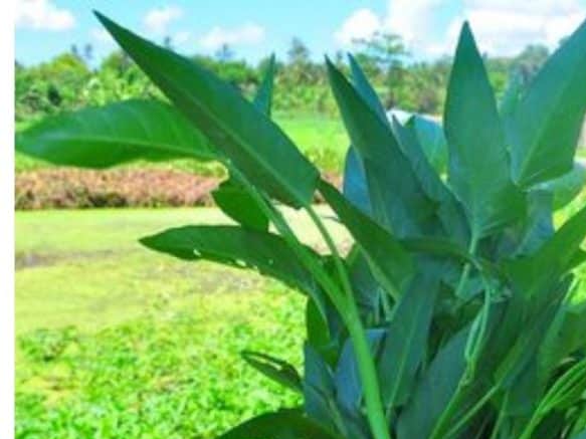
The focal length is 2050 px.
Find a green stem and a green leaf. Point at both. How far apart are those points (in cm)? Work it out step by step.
Green stem: pixel (363, 371), depth ≈ 94.1 cm
Green leaf: pixel (224, 119), depth ≈ 88.4 cm
Gap in the image plane ≈ 12.2 cm
Depth gap = 94.1 - 88.4 = 5.7 cm
Straight-line distance = sqrt(gap in the image plane^2 + depth gap^2) = sqrt(12.2^2 + 5.7^2) = 13.5 cm
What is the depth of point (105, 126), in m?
0.890
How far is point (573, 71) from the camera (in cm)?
94.0
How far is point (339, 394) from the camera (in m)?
0.972
